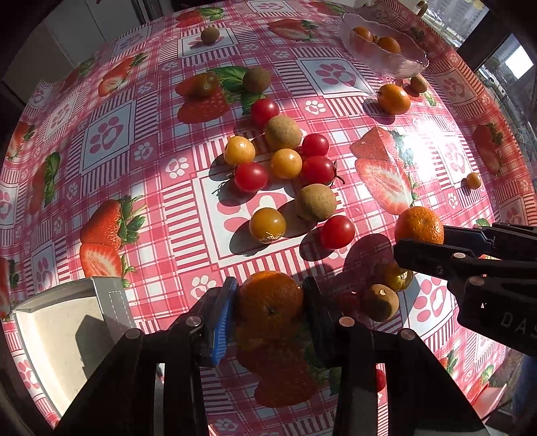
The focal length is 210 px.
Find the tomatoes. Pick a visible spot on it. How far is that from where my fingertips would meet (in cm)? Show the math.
Where the fingertips would meet: pixel (269, 282), depth ≈ 13.1 cm
Tomatoes: pixel (250, 176), depth ≈ 13.2 cm
Forward = object depth - fingertip depth = 13.2 - 13.1 = 0.1 cm
Right of the fingertips ≈ -1.3 cm
Down from the fingertips ≈ -6.9 cm
Total distance = √(forward² + right² + down²) = √(0.1² + (-1.3)² + (-6.9)²) = 7.0 cm
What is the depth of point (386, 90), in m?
0.148
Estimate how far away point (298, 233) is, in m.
0.145
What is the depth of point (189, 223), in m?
0.142
